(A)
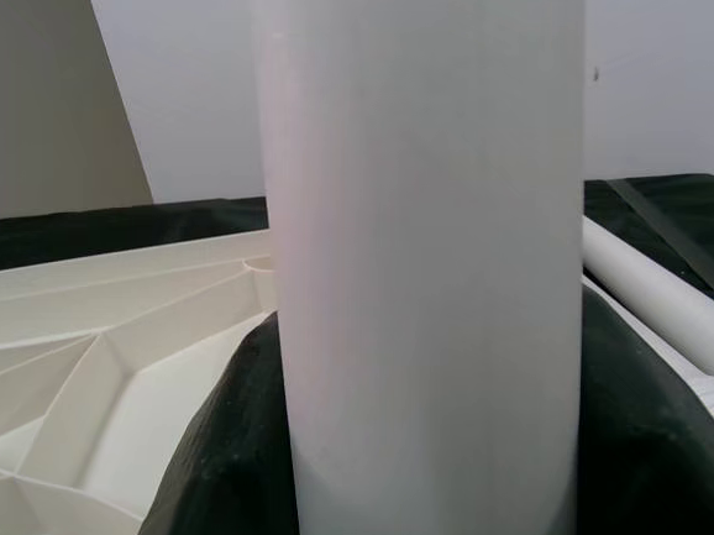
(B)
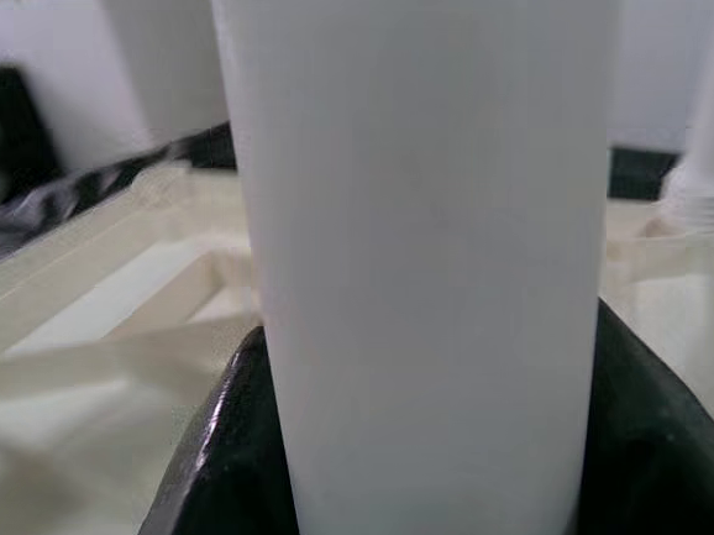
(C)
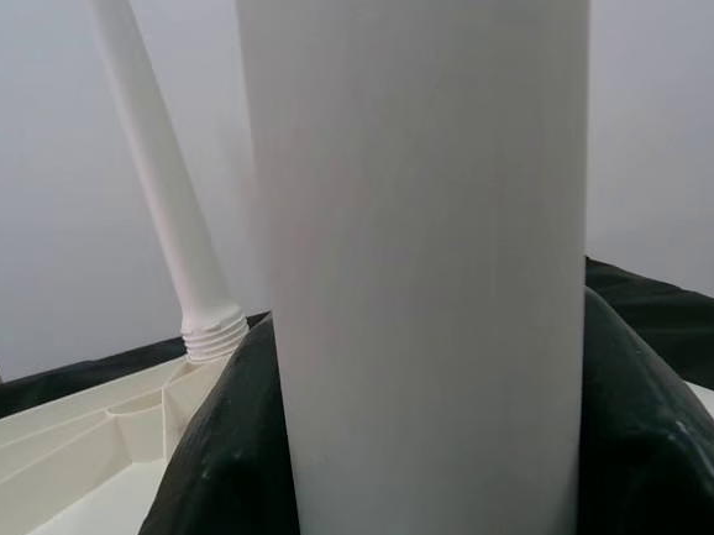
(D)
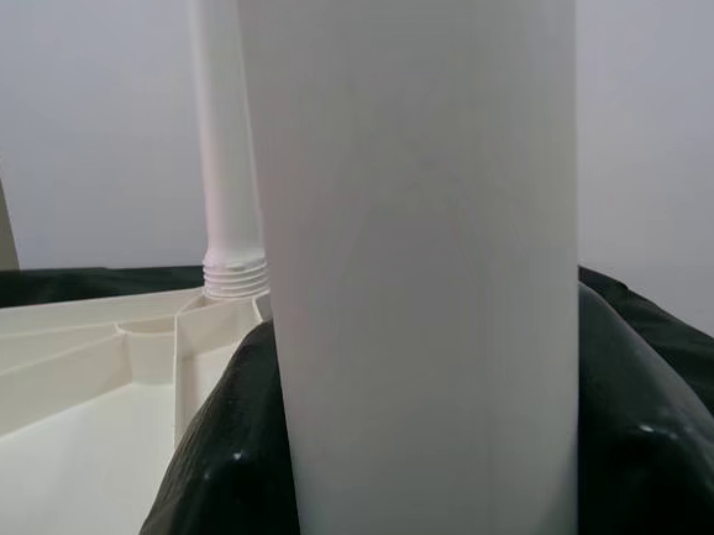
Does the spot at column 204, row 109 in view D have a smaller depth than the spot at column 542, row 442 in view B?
No
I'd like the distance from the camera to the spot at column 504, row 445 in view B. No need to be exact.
5 centimetres
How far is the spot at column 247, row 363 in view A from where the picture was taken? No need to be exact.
7 centimetres
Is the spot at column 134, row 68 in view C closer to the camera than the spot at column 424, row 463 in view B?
No
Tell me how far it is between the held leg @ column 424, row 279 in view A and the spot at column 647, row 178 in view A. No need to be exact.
53 centimetres
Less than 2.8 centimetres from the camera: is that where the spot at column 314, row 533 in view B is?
No
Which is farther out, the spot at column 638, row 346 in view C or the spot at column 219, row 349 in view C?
The spot at column 219, row 349 in view C
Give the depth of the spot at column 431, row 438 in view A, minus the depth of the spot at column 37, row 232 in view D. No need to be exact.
-50 centimetres
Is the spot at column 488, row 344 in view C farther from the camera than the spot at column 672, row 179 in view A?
No
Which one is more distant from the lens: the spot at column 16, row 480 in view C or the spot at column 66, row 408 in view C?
The spot at column 66, row 408 in view C
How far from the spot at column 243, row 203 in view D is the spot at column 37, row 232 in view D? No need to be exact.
35 centimetres
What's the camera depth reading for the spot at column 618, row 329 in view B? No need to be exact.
7 centimetres
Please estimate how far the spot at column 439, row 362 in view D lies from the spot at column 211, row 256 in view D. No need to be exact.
32 centimetres
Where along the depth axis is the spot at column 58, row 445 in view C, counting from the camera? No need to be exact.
30 centimetres
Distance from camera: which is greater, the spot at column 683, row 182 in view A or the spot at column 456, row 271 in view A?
The spot at column 683, row 182 in view A
